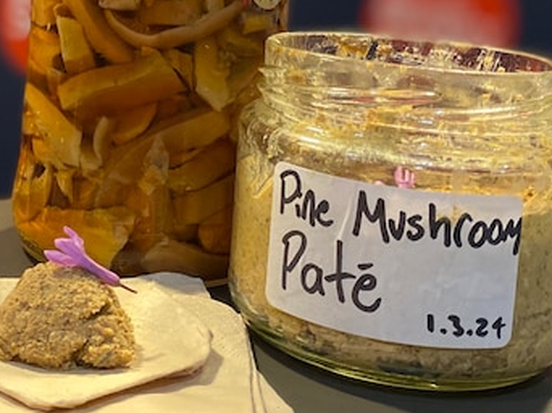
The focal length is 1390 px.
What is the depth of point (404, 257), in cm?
35.1
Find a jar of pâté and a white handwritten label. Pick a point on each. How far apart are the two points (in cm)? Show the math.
Jar of pâté: pixel (407, 210), depth ≈ 35.1 cm
White handwritten label: pixel (393, 260), depth ≈ 35.2 cm
Offset in the image plane ≈ 1.3 cm
Depth offset = 35.2 - 35.1 = 0.1 cm
Straight-line distance = √(offset in the image plane² + depth offset²) = √(1.3² + 0.1²) = 1.3 cm
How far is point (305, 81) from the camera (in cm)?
37.8
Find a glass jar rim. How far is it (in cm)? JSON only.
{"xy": [409, 54], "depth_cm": 42.5}
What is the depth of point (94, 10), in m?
0.420
